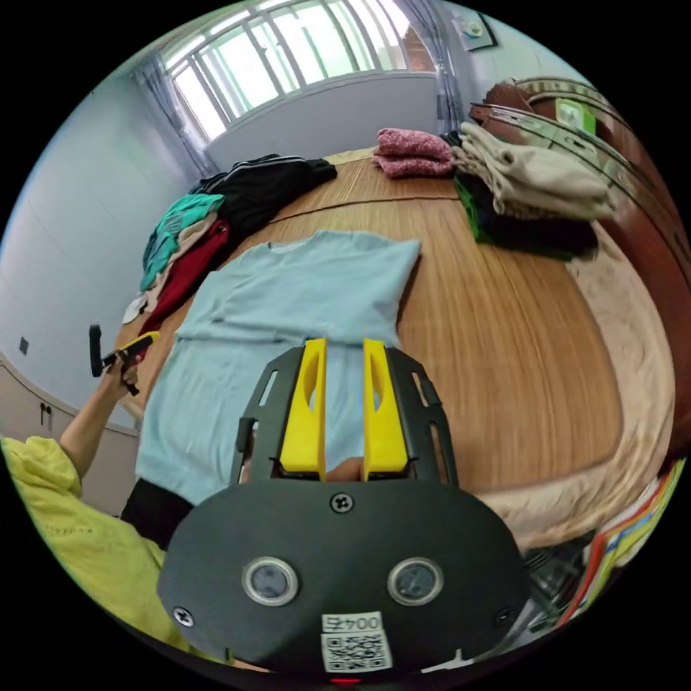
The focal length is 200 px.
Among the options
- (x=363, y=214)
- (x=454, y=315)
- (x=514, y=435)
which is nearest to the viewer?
(x=514, y=435)

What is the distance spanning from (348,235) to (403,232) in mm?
176

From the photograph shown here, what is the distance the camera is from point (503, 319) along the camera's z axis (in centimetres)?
35.7

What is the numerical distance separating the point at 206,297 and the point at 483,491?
3.219 ft

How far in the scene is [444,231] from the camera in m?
0.52

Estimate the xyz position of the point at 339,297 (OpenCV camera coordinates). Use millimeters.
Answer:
(-20, -132, 479)

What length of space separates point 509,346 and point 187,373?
0.89m

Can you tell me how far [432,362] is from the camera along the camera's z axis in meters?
0.36

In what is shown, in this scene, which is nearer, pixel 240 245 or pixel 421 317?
pixel 421 317

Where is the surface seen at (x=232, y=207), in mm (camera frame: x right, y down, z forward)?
(-576, -716, 750)

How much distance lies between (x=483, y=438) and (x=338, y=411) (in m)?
0.26

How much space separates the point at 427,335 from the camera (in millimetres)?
389

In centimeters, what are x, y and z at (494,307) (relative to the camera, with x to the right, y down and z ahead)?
(32.9, -9.8, 37.3)

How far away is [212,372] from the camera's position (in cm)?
50.7

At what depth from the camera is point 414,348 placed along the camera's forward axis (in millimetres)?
385

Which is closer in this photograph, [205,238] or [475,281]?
[475,281]

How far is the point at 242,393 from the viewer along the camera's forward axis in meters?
0.44

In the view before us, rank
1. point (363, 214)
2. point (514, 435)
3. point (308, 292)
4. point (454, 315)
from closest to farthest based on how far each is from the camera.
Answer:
point (514, 435)
point (454, 315)
point (308, 292)
point (363, 214)

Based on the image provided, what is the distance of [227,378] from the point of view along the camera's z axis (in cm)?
47.9

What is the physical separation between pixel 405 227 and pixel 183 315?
98.7cm

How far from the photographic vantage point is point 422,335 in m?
0.39

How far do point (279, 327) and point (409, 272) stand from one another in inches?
12.85
